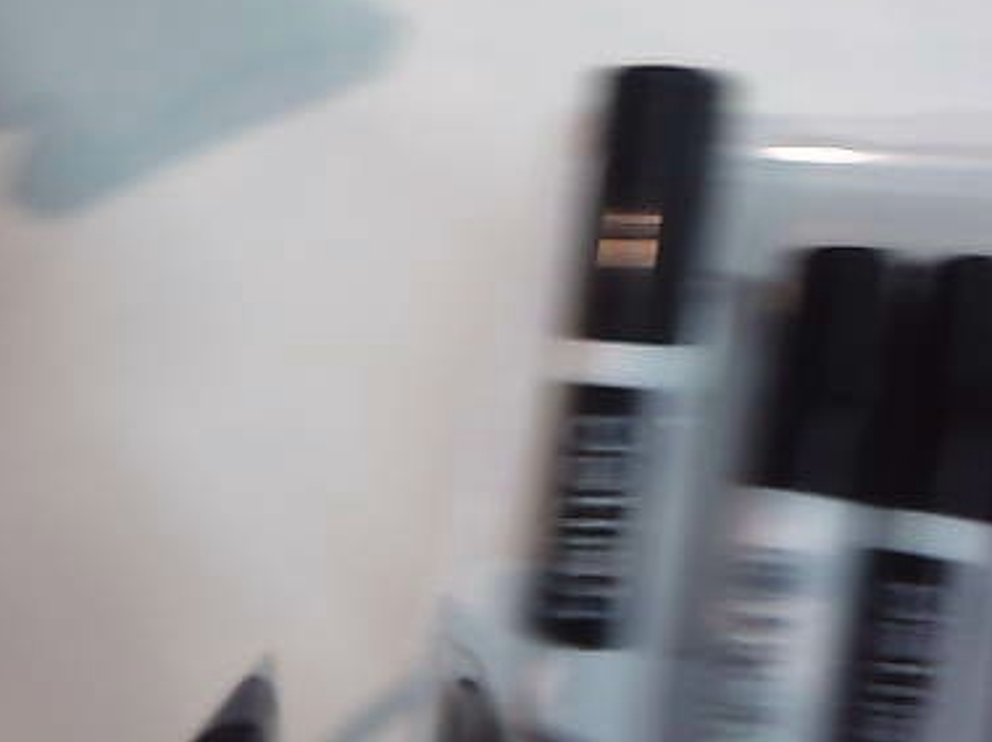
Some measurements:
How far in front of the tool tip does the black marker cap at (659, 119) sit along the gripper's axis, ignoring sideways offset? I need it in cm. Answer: 8.1 cm
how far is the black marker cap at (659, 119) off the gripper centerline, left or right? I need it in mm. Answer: 32 mm right
